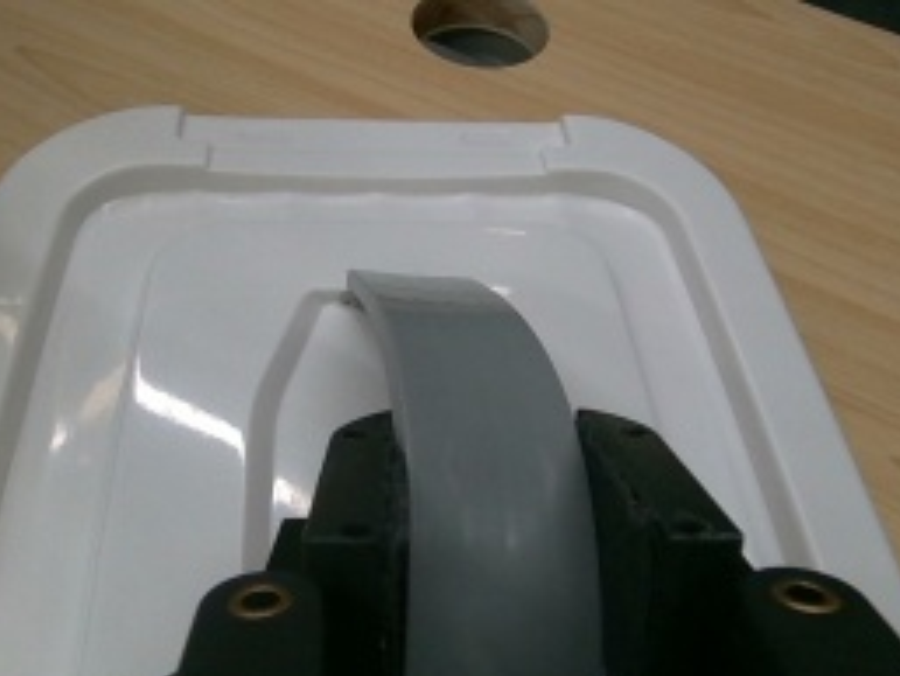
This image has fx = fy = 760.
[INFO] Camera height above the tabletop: 15.8 cm.
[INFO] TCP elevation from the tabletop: 5.8 cm.
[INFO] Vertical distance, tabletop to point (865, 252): 0.0 cm.
